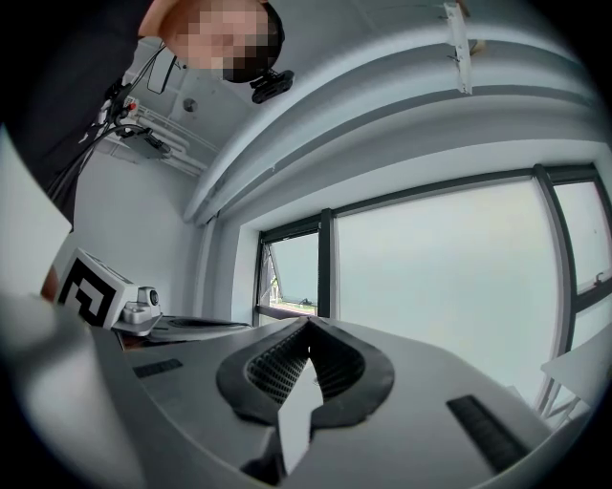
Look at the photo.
**Question:** How far back from the lens is the spot at pixel (328,181)?
**Answer:** Around 82.4 centimetres

**Question:** How far back from the lens is the spot at pixel (360,260)?
**Answer:** Around 93.4 centimetres

**Question:** How far back from the lens is the spot at pixel (207,190)?
**Answer:** Around 112.8 centimetres

